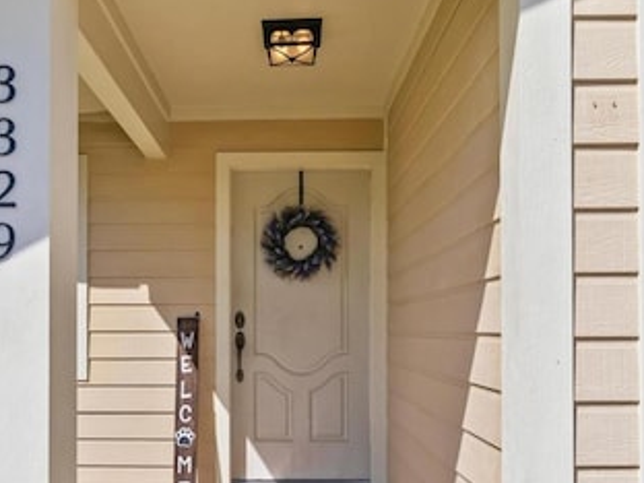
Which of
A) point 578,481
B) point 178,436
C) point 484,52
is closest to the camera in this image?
point 578,481

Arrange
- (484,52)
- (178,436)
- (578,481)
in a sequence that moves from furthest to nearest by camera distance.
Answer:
(178,436) → (484,52) → (578,481)

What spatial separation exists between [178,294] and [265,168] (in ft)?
3.12

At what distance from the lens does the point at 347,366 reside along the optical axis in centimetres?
393

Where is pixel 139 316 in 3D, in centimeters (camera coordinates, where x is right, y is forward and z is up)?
(-113, 373, -47)

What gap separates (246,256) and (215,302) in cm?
37

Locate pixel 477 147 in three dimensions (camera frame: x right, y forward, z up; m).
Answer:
(0.50, 2.12, 0.30)

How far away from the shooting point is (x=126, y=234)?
12.4ft

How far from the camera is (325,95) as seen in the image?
3.77 meters

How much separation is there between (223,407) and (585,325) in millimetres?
2525

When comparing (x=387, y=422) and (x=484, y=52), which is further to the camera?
(x=387, y=422)

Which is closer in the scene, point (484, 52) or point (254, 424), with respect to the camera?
point (484, 52)

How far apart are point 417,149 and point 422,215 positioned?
326 mm

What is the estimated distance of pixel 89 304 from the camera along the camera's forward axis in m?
3.70

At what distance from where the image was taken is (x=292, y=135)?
3.93 metres

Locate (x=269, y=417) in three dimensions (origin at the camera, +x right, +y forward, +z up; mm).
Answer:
(-337, 3861, -1121)

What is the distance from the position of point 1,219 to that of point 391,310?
254cm

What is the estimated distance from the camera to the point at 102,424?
3621 mm

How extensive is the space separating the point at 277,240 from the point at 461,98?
6.17 ft

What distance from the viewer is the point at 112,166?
12.5ft

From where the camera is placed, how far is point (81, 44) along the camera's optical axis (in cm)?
228

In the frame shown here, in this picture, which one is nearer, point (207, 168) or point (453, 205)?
point (453, 205)

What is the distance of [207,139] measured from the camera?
388cm
